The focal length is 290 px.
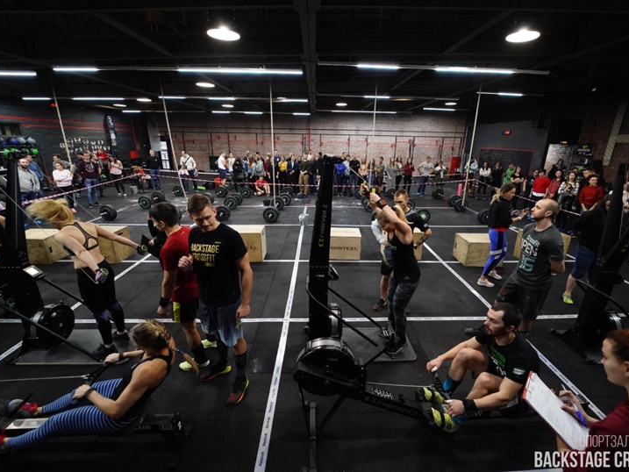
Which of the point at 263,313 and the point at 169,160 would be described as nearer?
the point at 263,313

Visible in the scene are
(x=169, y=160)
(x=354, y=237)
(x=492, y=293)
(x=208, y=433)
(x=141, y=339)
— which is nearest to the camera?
(x=141, y=339)

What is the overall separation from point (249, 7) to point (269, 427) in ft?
18.2

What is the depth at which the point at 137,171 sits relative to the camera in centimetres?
1538

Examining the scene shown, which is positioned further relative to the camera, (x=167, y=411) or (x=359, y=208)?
(x=359, y=208)

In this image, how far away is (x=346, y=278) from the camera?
583cm

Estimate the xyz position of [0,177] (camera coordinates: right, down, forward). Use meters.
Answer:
(-9.65, -1.80, 9.48)

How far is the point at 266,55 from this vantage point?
6625 mm

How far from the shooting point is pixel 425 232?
425cm

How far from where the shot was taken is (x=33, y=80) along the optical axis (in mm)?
11646

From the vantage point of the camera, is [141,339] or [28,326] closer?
[141,339]

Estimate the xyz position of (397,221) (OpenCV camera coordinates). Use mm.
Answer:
(882, -150, 2983)

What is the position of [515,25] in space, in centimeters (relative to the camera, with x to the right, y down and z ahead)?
(375, -390, 518)

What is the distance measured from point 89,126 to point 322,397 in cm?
2242

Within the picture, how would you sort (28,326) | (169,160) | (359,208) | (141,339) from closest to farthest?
(141,339), (28,326), (359,208), (169,160)

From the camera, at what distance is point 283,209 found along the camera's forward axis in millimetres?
11363

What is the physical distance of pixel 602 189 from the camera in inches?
278

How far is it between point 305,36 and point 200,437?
6.09 m

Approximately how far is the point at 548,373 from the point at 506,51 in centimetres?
652

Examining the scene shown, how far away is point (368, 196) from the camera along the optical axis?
2.64 metres

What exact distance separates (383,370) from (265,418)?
1.45m

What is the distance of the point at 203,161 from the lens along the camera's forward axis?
74.5 feet

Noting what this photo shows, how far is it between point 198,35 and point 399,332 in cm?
817
